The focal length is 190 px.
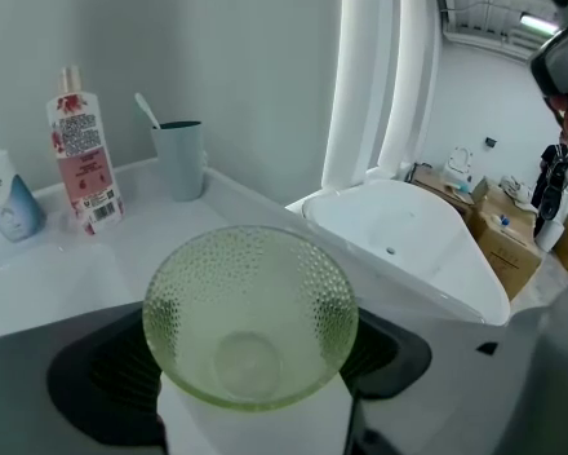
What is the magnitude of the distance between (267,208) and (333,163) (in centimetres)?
86.1

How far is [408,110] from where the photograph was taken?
141.0cm

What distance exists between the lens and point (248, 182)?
69.6 cm

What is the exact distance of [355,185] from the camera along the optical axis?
3.563ft

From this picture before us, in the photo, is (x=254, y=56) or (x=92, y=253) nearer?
(x=92, y=253)

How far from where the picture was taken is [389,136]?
157.4 cm

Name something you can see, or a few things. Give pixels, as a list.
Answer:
- green dimpled glass bowl (249, 316)

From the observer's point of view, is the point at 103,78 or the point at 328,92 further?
the point at 328,92

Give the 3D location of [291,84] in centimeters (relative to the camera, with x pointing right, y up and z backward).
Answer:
(4.0, 52.4, -61.2)

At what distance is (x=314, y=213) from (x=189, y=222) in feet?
1.385

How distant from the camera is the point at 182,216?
26.4 centimetres

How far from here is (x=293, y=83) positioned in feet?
2.024

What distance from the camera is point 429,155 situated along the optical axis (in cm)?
213.5

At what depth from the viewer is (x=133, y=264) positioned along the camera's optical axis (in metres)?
0.185

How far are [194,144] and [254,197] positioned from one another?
0.124 meters

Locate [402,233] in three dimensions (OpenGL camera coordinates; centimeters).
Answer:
(77.1, -5.0, -120.8)

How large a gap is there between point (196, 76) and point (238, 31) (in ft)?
0.629

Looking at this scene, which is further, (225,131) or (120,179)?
(225,131)
